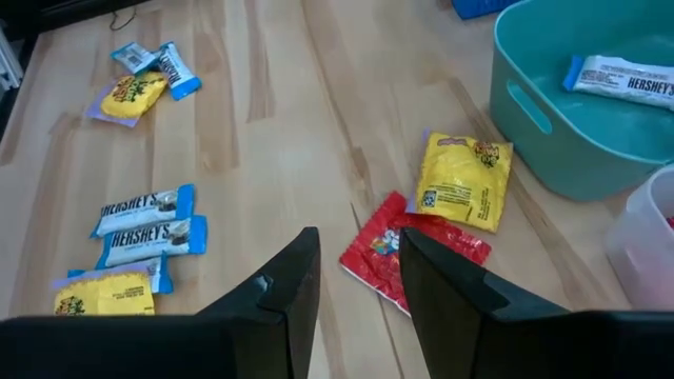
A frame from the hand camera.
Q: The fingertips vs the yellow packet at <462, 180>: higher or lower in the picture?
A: The fingertips are lower in the picture.
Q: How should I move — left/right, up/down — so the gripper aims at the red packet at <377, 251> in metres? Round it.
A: Correction is 0.02 m to the right and 0.08 m down.
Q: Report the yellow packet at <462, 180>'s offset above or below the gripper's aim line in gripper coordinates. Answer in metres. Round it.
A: The TCP, moving up or down in the gripper's own frame to center on the yellow packet at <462, 180>, needs to go 0.03 m down.
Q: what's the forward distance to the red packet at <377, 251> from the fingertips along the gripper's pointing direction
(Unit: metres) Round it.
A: Close to 0.12 m.
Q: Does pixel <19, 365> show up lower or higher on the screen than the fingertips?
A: Pixel <19, 365> is lower in the camera image.
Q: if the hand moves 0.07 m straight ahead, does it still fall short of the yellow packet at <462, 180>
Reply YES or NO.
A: YES
